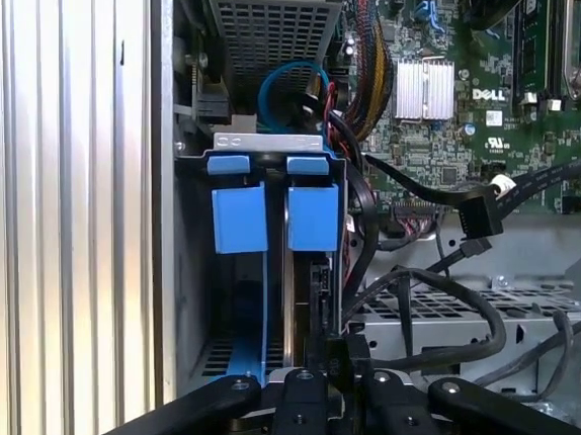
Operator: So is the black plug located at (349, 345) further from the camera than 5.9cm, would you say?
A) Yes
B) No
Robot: A) Yes
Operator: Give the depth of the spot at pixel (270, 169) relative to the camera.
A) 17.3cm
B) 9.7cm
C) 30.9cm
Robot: A) 17.3cm
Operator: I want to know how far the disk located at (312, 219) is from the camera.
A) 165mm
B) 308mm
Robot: A) 165mm
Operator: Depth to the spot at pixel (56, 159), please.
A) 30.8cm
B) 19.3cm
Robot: A) 30.8cm
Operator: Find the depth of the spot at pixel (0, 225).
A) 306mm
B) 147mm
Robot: A) 306mm
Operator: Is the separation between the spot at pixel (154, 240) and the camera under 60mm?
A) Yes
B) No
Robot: B) No
